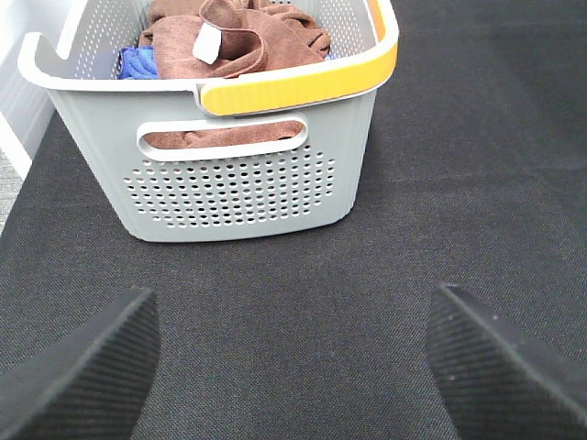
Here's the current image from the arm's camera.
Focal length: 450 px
How far do you reckon the grey basket at (239, 192) is from the spot at pixel (323, 118), in mm?
Answer: Close to 96 mm.
What is the direct line distance between the spot at pixel (379, 35) and the towel at (258, 50), in mm?
Answer: ~140 mm
I need to know: is the grey basket at (239, 192) nearer the camera than the towel at (258, 50) is? Write 1 for yes and 0 for no.
Answer: 1
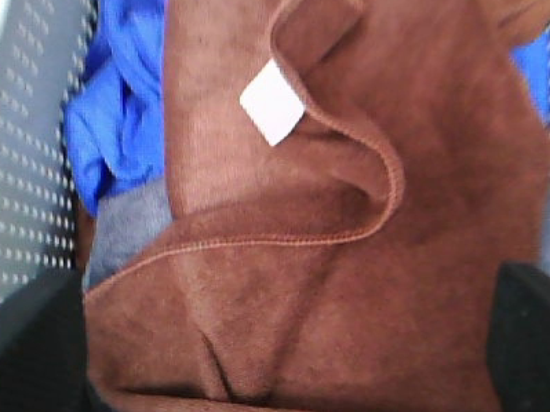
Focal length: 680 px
How far do you reckon the blue cloth at (123, 99) is from the towel at (316, 248), in mm?
Answer: Close to 137 mm.
What is the direct line distance between the spot at pixel (273, 6) and the grey perforated basket at (13, 112), in mm?
Answer: ~131 mm
I need to know: is the grey perforated basket at (13, 112) nearer the camera than the blue cloth at (123, 99) is? Write 1 for yes and 0 for no.
Answer: 1
